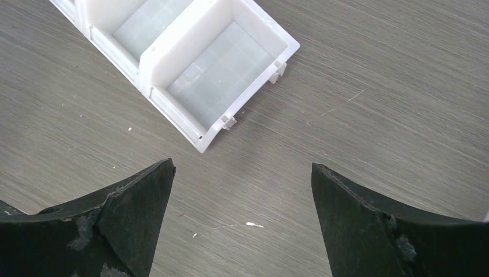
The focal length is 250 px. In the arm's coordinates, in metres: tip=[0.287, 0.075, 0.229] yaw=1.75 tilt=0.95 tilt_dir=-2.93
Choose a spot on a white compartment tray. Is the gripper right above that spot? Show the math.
White compartment tray: at (198, 51)
Where the gripper would land: (251, 161)
Offset right in the picture ≈ -0.075 m
Offset up in the picture ≈ 0.156 m
Picture right, in the arm's axes = (cos(yaw), sin(yaw)) = (cos(1.75), sin(1.75)) = (-0.178, 0.984)
Picture up, in the arm's axes = (-sin(yaw), cos(yaw)) = (-0.984, -0.178)
Move = offset right × picture right + offset up × picture up = -0.075 × (-0.178, 0.984) + 0.156 × (-0.984, -0.178) = (-0.140, -0.102) m
Target = tip + move = (0.287, 0.075) + (-0.140, -0.102) = (0.147, -0.027) m
Distance to move = √((-0.140)² + (-0.102)²) = 0.173 m
Lined up (within 0.02 m)? 0.173 ≥ 0.02, so no
